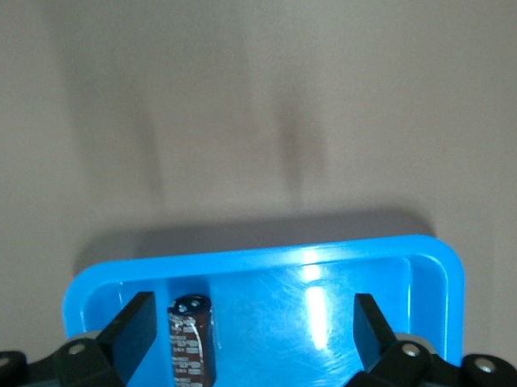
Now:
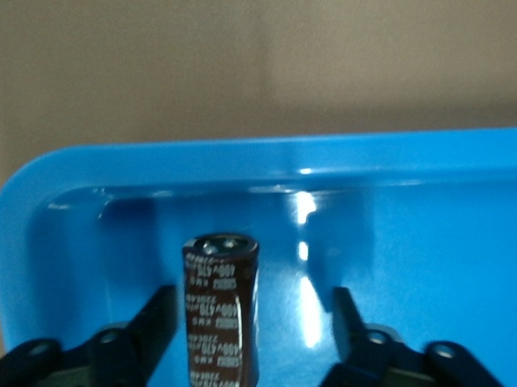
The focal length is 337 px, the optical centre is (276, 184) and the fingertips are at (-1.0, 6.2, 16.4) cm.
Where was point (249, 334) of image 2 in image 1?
[208, 355]
